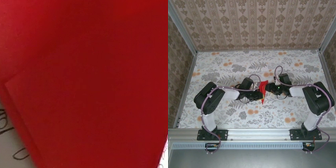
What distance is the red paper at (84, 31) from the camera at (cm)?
8.2 centimeters.
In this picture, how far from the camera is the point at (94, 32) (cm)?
8.3 centimeters.
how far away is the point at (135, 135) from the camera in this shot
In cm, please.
8.7 centimeters.
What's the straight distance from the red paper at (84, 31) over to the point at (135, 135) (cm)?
3.2 centimeters.
